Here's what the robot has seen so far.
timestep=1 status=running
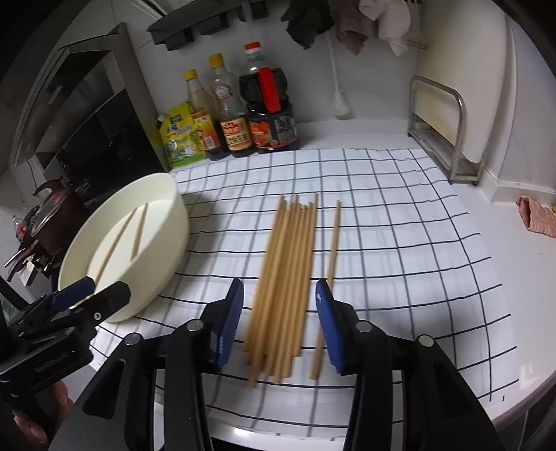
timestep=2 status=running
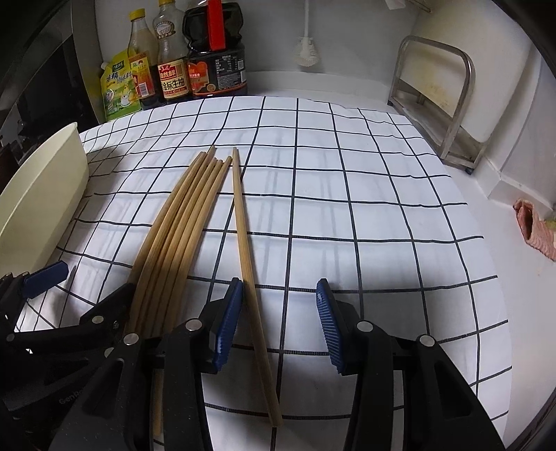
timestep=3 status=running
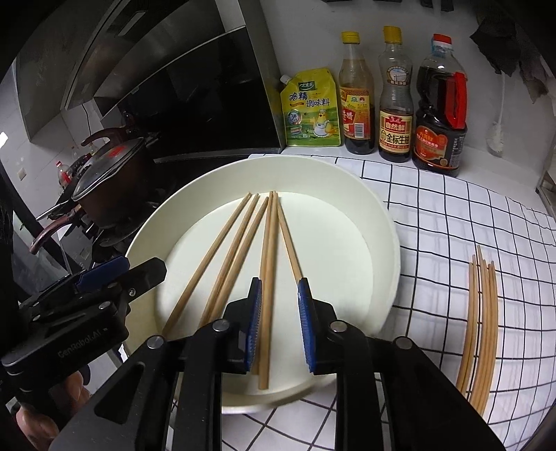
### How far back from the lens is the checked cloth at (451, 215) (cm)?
around 23.5cm

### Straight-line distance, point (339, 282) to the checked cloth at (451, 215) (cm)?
around 20.9cm

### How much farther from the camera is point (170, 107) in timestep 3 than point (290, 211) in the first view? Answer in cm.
14.9cm

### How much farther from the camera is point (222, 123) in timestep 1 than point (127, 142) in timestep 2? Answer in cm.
16.9cm

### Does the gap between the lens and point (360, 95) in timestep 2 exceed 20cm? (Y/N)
Y

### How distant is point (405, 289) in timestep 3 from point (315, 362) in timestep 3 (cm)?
around 17.8cm

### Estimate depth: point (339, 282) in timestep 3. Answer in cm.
around 19.6cm

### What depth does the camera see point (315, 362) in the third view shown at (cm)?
around 6.6cm

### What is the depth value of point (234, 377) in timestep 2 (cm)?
around 9.5cm

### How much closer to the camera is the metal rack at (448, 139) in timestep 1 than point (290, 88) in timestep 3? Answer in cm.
11.4cm

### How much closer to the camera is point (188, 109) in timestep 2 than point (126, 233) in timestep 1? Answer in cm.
7.8cm

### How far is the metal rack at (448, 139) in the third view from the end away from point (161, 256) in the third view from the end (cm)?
around 48.5cm

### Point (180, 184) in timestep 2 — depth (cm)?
around 17.7cm

